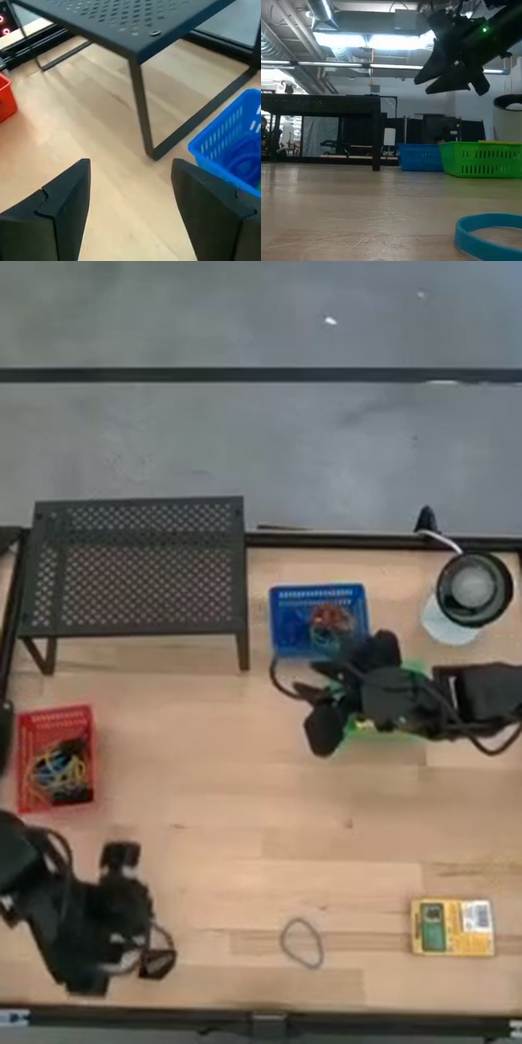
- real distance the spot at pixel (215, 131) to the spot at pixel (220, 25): 84.2 inches
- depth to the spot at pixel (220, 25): 81.5 inches
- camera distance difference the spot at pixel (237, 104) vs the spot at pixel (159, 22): 2.4 inches
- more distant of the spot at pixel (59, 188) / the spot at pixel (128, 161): the spot at pixel (128, 161)
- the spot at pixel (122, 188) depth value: 10.9 inches
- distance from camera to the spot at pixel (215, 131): 9.9 inches
